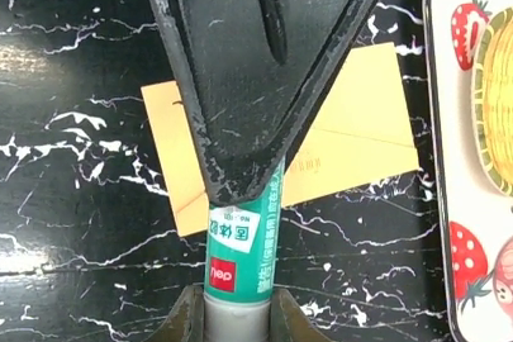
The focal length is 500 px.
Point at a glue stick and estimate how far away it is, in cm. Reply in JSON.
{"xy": [243, 232], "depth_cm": 12.6}
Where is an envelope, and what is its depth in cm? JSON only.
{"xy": [359, 141], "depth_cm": 40.9}
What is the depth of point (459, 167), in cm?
43.8
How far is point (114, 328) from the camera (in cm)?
35.3
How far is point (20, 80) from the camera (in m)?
0.326
